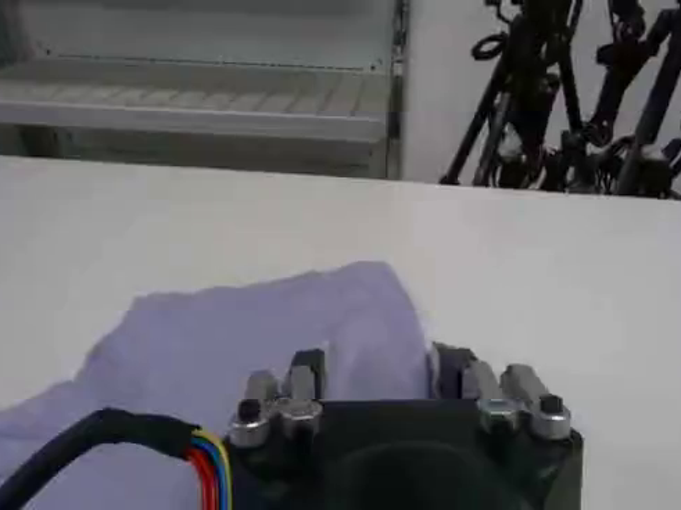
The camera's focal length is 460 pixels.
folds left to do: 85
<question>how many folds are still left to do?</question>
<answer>there are 85 folds left to do.</answer>
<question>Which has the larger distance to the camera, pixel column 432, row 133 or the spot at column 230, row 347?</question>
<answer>Pixel column 432, row 133 is further.</answer>
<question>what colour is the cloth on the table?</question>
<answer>light purple</answer>
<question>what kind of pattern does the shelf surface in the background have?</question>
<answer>it has a row of parallel lines running across it.</answer>
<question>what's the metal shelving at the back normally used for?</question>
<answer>storing things</answer>
